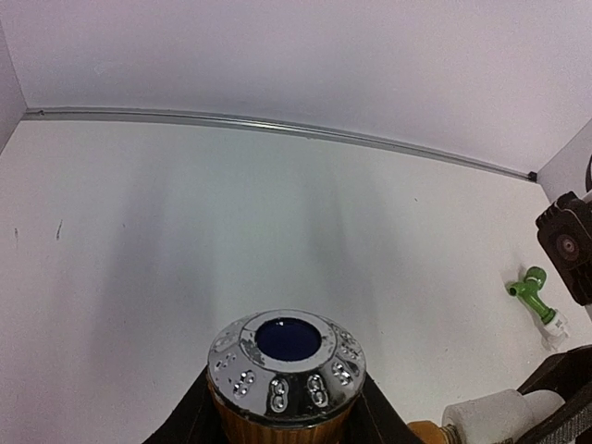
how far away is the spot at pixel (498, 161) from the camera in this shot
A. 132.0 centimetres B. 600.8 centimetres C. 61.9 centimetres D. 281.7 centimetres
C
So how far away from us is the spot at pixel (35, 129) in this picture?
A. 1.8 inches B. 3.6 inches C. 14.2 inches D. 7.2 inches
C
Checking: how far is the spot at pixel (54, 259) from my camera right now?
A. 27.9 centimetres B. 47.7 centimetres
A
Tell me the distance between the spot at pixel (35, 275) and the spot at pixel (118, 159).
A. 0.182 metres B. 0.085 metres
A
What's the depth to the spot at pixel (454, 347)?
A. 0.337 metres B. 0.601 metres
A
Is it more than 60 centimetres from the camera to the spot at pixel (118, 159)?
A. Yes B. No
B
